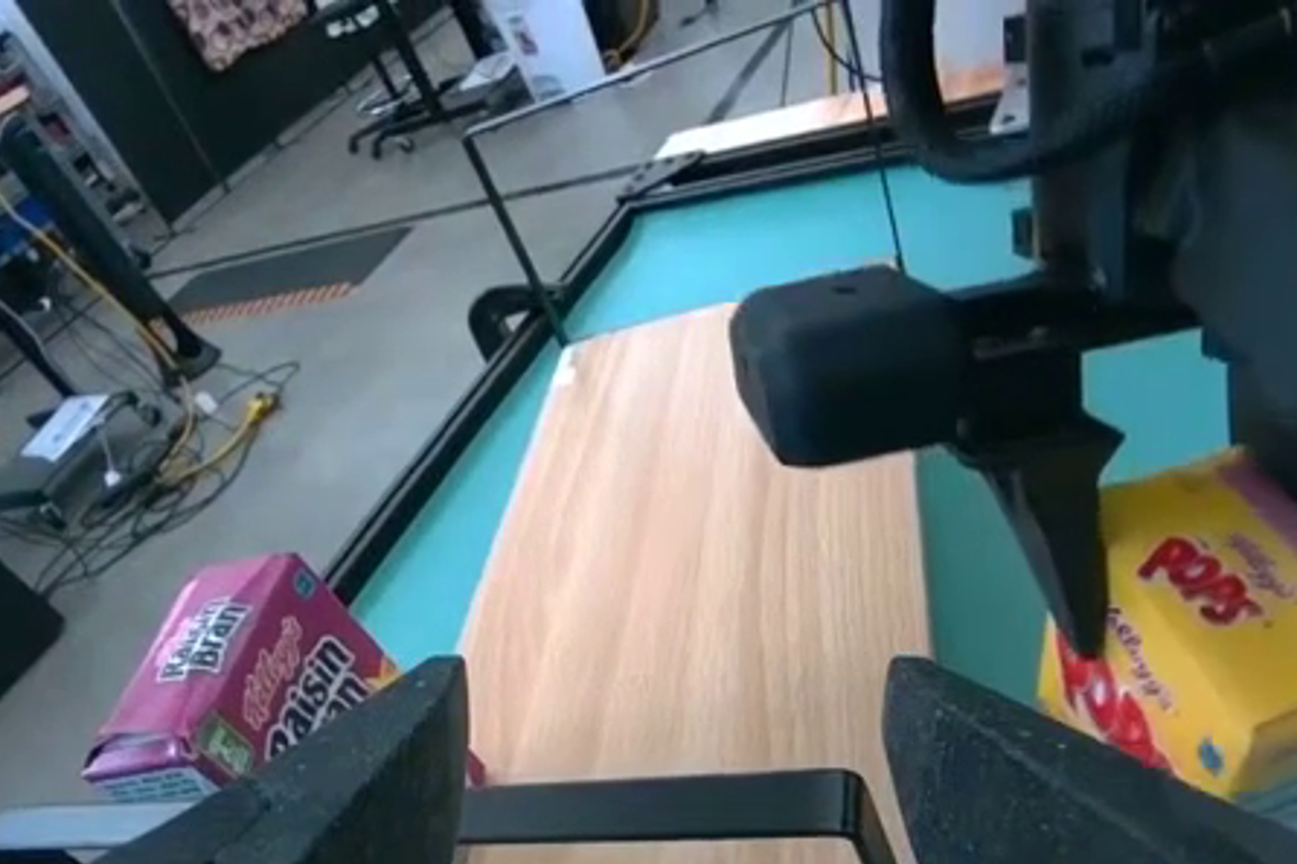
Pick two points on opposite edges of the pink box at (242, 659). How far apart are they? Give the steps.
Real size: about 7.9 cm
Edges: (88, 757), (337, 600)
Apparent size = sqrt((337 - 88)^2 + (757 - 600)^2) = 294 px
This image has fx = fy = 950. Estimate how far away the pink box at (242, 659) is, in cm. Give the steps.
Distance = focal length * real size / apparent size = 950 * 7.9 / 294 = 25.5 cm
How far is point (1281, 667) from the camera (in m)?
0.18
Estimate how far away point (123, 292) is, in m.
3.44
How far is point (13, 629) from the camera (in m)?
2.40
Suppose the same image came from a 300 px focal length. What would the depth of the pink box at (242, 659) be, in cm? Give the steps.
Distance = focal length * real size / apparent size = 300 * 7.9 / 294 = 8.1 cm
